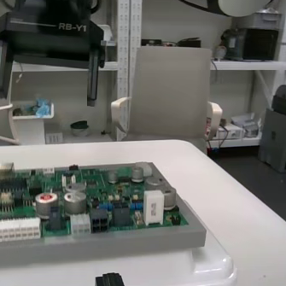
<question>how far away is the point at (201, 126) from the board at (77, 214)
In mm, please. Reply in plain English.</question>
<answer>From the board at (77, 214) to the point at (201, 126) it is 1941 millimeters.</answer>
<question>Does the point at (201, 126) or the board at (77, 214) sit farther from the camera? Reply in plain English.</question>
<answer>Between the point at (201, 126) and the board at (77, 214), the object deeper in the scene is the point at (201, 126).</answer>
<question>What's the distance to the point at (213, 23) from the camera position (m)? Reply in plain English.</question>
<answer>Looking through the camera, the point at (213, 23) is about 3.35 meters away.</answer>
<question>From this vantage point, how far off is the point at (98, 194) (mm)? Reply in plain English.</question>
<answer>The camera is separated from the point at (98, 194) by 308 millimeters.</answer>
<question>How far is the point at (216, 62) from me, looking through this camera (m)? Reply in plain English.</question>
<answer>The distance between the lens and the point at (216, 62) is 3.07 meters.</answer>
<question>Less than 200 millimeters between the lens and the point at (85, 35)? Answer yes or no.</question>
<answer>No.</answer>
